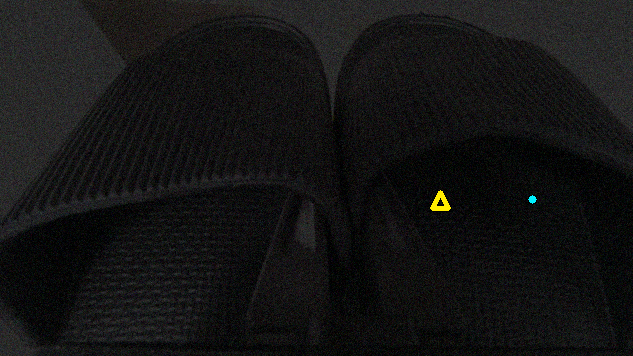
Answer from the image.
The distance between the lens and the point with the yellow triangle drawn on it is 0.14 meters.
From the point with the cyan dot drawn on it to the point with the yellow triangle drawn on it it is 0.04 meters.
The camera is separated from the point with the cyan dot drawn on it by 0.15 meters.
